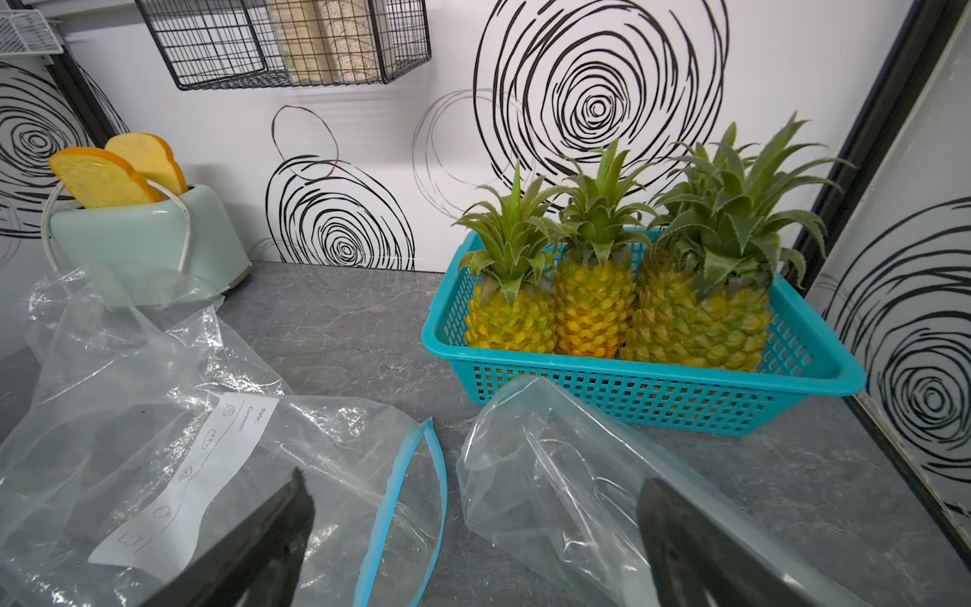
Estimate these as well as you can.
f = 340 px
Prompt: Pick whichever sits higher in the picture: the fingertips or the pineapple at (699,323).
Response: The pineapple at (699,323).

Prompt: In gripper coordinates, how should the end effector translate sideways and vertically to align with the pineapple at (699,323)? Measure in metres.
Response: Right by 0.180m, down by 0.050m.

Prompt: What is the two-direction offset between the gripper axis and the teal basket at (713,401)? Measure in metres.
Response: Right by 0.203m, down by 0.114m.

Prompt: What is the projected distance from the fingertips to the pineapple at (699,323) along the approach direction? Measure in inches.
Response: ~7.0in.

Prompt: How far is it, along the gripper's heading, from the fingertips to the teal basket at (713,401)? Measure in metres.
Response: ~0.164m.

